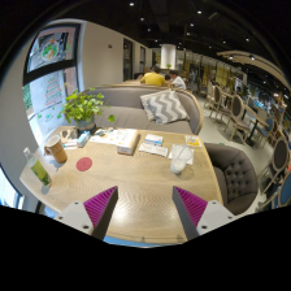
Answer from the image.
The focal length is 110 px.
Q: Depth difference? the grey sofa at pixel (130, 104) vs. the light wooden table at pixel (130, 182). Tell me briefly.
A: 1.12 meters more distance.
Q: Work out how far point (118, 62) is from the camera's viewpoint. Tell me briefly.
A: 2.63 meters, roughly.
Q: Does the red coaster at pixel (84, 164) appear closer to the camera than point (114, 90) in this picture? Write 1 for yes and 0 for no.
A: 1
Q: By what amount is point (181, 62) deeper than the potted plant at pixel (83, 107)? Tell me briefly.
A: Estimated 4.03 meters.
